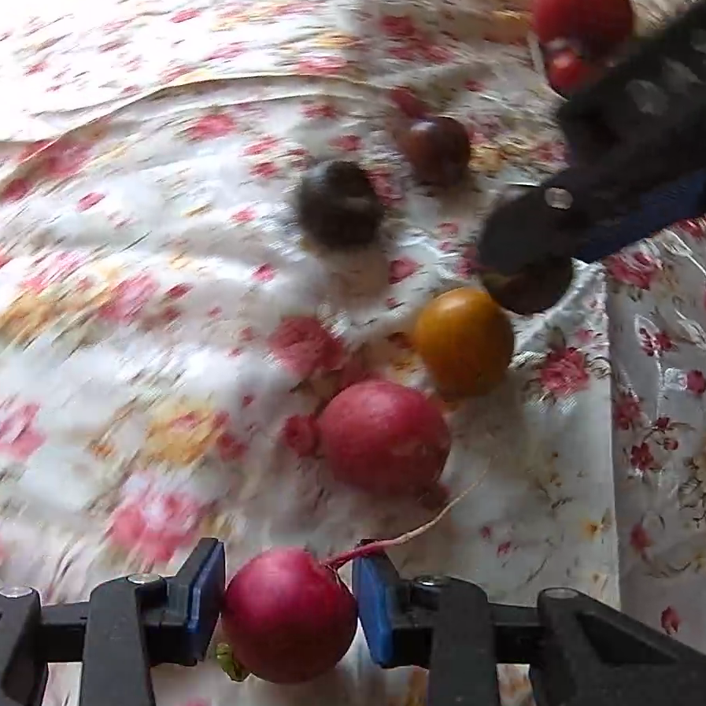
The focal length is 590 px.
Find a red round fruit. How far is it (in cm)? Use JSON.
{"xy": [289, 615], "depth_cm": 12.5}
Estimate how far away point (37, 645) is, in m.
0.09
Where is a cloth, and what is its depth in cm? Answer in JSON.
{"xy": [40, 334], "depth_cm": 21.9}
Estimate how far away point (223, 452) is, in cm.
19.3
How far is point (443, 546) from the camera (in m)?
0.19
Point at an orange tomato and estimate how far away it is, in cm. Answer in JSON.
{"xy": [464, 338], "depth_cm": 20.2}
